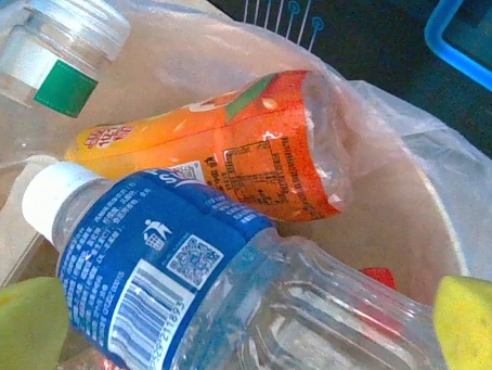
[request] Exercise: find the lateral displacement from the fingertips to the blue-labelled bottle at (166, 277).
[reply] Left: 22mm
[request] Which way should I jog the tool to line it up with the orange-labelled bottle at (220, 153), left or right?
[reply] Left
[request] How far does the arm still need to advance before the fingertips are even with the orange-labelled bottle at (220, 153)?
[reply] 76mm
